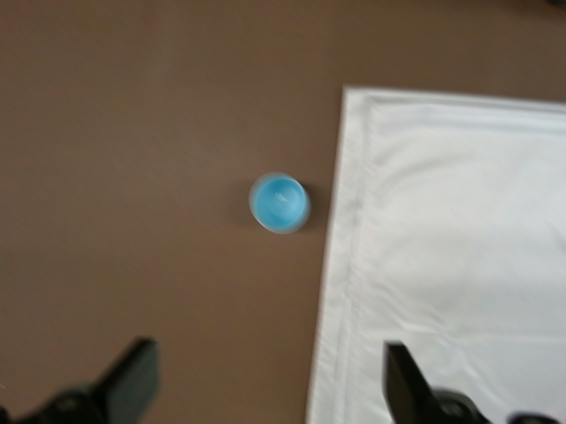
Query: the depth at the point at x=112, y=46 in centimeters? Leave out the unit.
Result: 62.5
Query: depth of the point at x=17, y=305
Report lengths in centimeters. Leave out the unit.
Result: 65.1
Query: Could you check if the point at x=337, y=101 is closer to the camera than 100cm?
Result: yes
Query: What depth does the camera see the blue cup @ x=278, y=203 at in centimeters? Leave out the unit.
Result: 60.8
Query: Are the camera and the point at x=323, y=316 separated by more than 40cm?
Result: yes
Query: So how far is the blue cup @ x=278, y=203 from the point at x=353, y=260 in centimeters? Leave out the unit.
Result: 14.9
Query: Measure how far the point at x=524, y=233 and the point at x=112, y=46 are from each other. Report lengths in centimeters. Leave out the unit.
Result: 71.2
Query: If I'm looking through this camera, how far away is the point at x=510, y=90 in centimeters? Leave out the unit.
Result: 57.3
